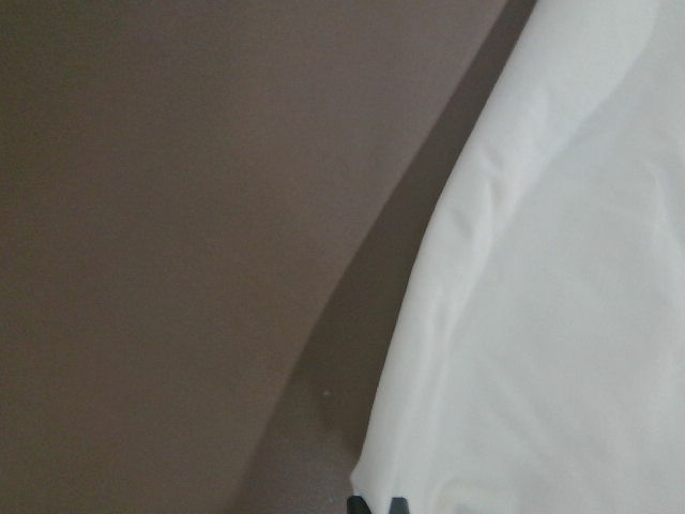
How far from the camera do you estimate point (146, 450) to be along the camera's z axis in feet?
0.572

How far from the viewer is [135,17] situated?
0.574 feet

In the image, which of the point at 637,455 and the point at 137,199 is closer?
the point at 137,199

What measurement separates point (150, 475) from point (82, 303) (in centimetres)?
6.5

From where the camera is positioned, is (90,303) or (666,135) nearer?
(90,303)

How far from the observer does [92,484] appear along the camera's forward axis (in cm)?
17.2

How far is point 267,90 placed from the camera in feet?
0.593

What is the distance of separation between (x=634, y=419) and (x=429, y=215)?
11.4cm

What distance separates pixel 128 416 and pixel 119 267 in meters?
0.052

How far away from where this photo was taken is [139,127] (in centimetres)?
17.5

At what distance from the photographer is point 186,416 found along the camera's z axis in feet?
0.579

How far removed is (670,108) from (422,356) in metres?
0.143

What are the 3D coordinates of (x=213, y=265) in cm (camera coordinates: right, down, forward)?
(-4.6, 0.2, 17.8)

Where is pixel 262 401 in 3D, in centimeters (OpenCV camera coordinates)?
(-2.9, 5.1, 18.0)

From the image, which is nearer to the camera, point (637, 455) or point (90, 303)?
point (90, 303)

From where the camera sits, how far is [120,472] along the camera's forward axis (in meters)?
0.173

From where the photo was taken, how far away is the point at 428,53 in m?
0.189

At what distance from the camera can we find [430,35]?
189 millimetres

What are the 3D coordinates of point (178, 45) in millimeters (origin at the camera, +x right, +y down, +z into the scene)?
(-59, -76, 177)

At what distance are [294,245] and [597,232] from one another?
118mm

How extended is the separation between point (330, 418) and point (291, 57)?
0.133m
